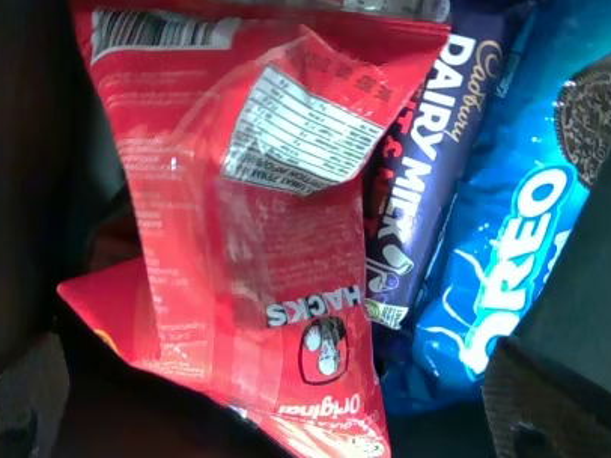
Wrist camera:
The approach-axis offset between the TCP and the blue packet near (604, 23) is 7.6 cm.
To center the blue packet near (604, 23) on the tool axis, the gripper moves 9.6 cm right and 5.3 cm up.
The scene depth at the red snack packet near (256, 94) is 11.9 cm.
The in-plane displacement between the gripper axis and the red snack packet near (256, 94) amounts to 0.3 cm left and 4.0 cm up.
